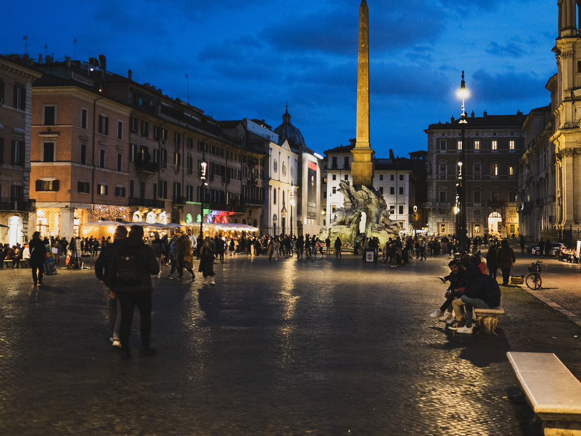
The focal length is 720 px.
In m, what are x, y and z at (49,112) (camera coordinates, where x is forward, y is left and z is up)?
(47.43, 15.55, 6.84)

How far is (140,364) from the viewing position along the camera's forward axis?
8634 mm

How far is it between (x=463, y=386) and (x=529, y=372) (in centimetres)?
140

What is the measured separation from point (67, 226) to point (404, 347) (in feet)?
132

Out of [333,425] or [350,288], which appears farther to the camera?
[350,288]

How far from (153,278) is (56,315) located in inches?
447

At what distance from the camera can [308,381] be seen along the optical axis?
7.75 m

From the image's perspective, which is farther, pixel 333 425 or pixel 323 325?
pixel 323 325

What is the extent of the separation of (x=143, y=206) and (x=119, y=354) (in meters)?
48.0

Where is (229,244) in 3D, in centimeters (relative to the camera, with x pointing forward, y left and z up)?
(5203, 434, -184)

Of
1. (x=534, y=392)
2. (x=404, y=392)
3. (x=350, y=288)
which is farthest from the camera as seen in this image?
(x=350, y=288)

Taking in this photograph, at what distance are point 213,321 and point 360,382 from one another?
540cm

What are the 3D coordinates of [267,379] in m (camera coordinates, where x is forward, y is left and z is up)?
(7.84, 0.24, -1.72)

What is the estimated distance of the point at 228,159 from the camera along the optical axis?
74.7 metres

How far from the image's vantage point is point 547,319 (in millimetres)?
13738

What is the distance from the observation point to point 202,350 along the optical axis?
9.68m

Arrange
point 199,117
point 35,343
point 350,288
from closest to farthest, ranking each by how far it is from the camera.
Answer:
point 35,343 < point 350,288 < point 199,117

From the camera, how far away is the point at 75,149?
47293 millimetres

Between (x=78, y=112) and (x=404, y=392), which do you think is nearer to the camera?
(x=404, y=392)

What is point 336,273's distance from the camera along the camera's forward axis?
90.0 feet

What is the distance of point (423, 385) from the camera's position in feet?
25.0

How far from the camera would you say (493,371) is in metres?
8.45

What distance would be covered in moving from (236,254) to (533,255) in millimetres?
21979
